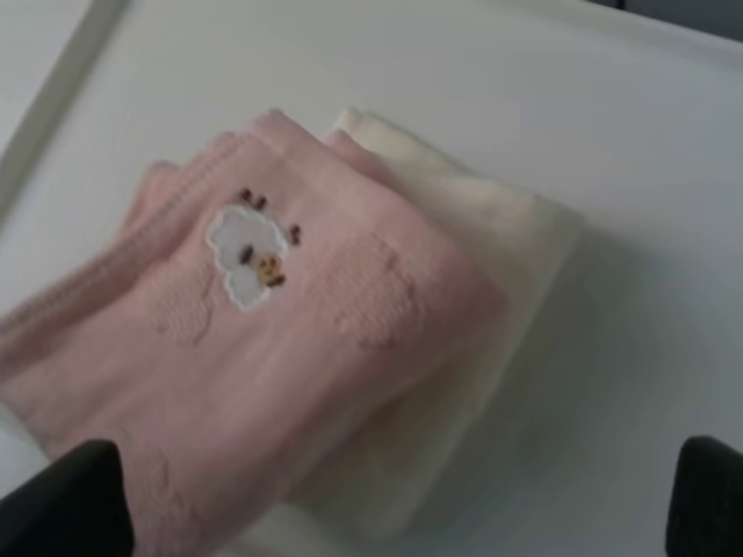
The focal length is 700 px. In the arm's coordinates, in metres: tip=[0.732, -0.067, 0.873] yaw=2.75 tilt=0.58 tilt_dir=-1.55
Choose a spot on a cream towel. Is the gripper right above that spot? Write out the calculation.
Cream towel: pixel (487, 347)
Going straight down, the gripper lands at: (485, 418)
Offset right in the picture ~ 0.002 m
Offset up in the picture ~ 0.026 m
Picture right, in the arm's axes = (cos(yaw), sin(yaw)) = (cos(2.75), sin(2.75)) = (-0.924, 0.382)
Picture up, in the arm's axes = (-sin(yaw), cos(yaw)) = (-0.382, -0.924)
Move = offset right * picture right + offset up * picture up = 0.002 * (-0.924, 0.382) + 0.026 * (-0.382, -0.924) = (-0.012, -0.023) m
New position = tip + move = (0.732, -0.067) + (-0.012, -0.023) = (0.720, -0.090) m
Distance to move = sqrt((-0.012)**2 + (-0.023)**2) = 0.026 m
Lined up (within 0.02 m)? 0.026 >= 0.02, so no
